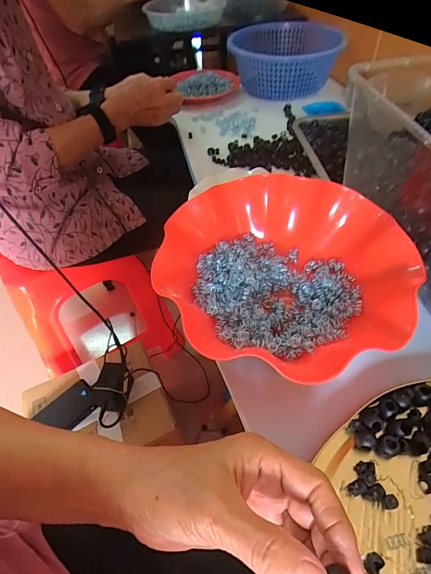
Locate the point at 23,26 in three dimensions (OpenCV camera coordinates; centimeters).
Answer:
(-34.4, -46.6, 61.2)

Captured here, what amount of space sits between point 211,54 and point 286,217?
1.685 meters

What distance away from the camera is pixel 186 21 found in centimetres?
85.4

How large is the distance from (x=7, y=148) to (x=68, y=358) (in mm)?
534

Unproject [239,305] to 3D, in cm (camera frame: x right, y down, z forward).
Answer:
(2.2, 1.7, 31.2)

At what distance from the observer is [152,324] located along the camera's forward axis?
0.970 meters

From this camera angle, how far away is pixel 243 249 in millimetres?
363

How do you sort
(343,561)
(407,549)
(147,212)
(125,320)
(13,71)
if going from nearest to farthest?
(343,561) → (407,549) → (13,71) → (147,212) → (125,320)

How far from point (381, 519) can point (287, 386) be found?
0.113 meters

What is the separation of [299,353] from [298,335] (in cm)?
1.7

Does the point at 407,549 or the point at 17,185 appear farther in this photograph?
the point at 17,185

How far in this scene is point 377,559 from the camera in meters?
0.222

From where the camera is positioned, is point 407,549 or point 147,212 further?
point 147,212

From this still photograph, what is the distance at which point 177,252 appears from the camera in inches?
12.66

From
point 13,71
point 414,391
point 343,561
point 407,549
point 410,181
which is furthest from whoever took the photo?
point 13,71

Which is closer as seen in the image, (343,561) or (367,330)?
(343,561)

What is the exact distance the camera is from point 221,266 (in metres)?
0.342

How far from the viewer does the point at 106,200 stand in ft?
2.262

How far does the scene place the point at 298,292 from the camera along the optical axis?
0.348 meters

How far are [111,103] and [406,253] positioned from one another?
0.550 metres

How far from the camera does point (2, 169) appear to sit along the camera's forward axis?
52.6 cm

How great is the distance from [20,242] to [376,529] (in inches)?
26.57

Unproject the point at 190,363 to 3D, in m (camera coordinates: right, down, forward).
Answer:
(-0.077, 0.237, 1.057)
